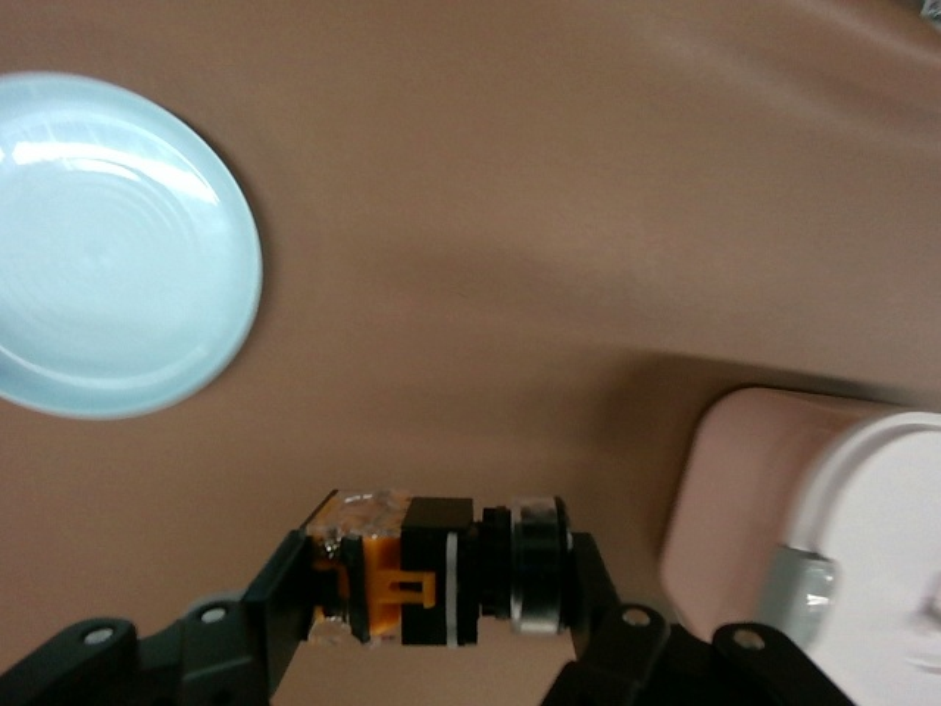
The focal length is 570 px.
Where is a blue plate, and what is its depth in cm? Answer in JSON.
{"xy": [133, 253], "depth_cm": 32.9}
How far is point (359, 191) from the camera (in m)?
0.357
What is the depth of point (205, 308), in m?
0.344
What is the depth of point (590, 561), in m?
0.138
